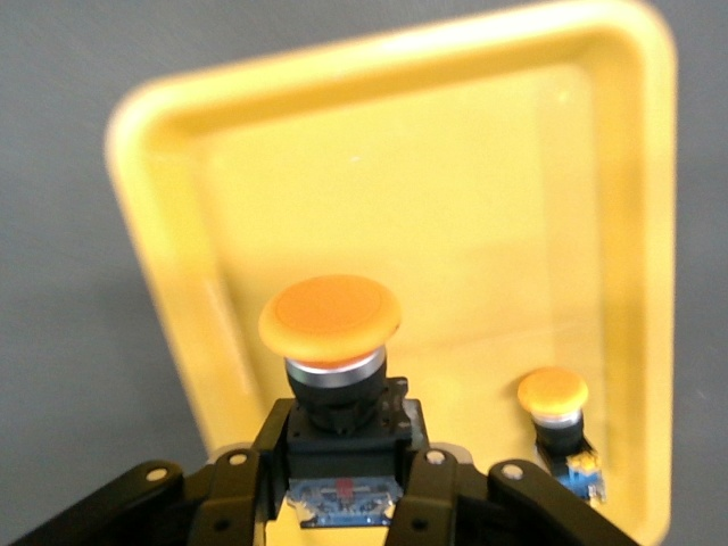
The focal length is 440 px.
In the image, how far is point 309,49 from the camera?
0.223 meters

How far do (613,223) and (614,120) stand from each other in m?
0.056

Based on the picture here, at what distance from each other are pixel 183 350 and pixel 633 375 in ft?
0.851

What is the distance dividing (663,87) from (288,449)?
22.6cm

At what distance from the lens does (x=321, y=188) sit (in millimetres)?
241

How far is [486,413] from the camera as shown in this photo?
0.933ft

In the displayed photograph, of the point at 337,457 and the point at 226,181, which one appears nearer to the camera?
the point at 337,457

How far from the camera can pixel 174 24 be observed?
8.61 inches

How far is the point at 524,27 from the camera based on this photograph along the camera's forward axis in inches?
7.78

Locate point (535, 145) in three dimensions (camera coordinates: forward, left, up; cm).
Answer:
(23.6, -9.0, 7.0)

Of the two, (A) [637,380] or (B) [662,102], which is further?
(A) [637,380]

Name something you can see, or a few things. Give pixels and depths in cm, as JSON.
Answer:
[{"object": "yellow button", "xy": [330, 313], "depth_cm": 12.6}, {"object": "tray", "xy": [455, 205], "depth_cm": 24.5}]

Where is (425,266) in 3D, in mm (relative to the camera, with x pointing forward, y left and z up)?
(255, -34, 5)

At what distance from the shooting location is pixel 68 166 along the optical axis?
23.8 centimetres

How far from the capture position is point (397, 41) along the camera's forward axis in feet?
0.650

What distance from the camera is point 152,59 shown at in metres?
0.223

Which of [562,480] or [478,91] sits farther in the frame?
[562,480]

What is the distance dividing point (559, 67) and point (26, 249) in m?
0.310
